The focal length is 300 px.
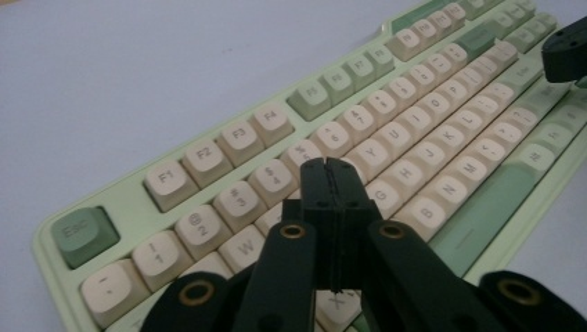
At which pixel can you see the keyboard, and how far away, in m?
(416, 104), 0.173 m

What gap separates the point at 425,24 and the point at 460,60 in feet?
0.12

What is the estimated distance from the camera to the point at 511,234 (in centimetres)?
13.8

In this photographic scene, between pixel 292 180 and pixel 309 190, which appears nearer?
pixel 309 190

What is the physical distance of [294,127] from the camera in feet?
0.53

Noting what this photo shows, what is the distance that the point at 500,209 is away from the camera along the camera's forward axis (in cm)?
14.0

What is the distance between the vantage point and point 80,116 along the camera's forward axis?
197 millimetres

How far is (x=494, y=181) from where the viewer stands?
149 mm

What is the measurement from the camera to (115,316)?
10.6 centimetres

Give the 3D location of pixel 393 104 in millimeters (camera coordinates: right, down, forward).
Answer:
(56, -35, 168)

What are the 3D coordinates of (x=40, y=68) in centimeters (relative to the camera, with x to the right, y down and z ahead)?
(-18.8, -7.3, 22.1)

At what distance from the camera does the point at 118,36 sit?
0.25 meters

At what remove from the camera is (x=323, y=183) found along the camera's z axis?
0.09m

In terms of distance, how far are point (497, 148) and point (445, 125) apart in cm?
2.9

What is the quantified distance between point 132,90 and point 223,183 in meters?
0.13

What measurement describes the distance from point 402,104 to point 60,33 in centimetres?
27.5

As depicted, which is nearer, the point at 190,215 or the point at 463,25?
the point at 190,215

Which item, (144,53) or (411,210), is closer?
(411,210)
